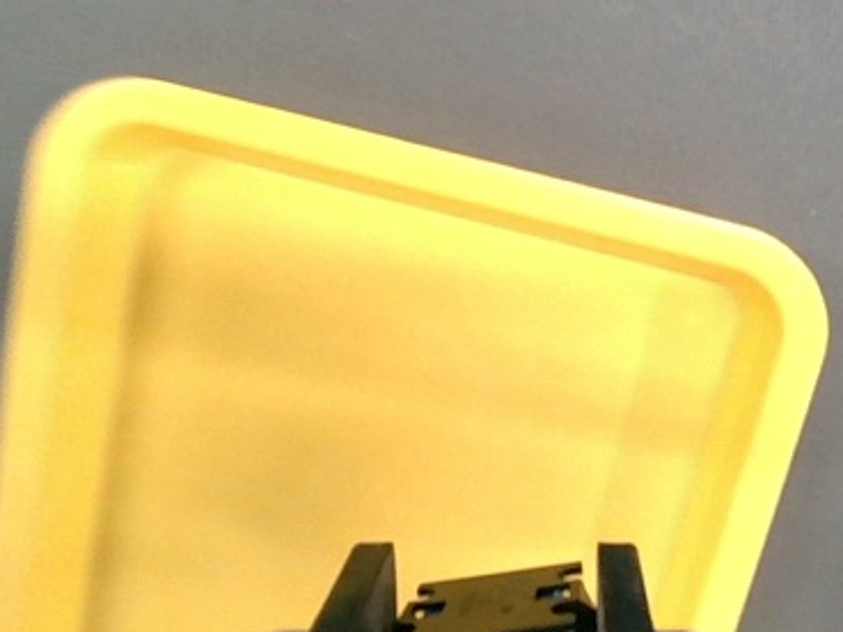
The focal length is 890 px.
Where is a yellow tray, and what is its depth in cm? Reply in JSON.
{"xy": [305, 337], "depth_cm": 31.8}
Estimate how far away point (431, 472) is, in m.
0.33
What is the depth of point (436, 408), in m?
0.32
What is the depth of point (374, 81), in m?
0.30
